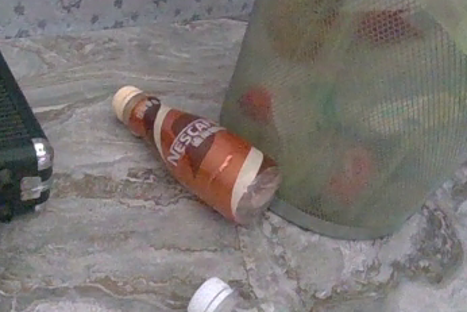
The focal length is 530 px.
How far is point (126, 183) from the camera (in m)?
0.440
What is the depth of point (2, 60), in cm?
40.2
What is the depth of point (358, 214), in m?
0.442
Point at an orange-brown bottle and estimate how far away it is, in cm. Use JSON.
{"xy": [216, 164], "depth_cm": 40.8}
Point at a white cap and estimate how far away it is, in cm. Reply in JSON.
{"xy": [209, 305], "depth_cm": 34.9}
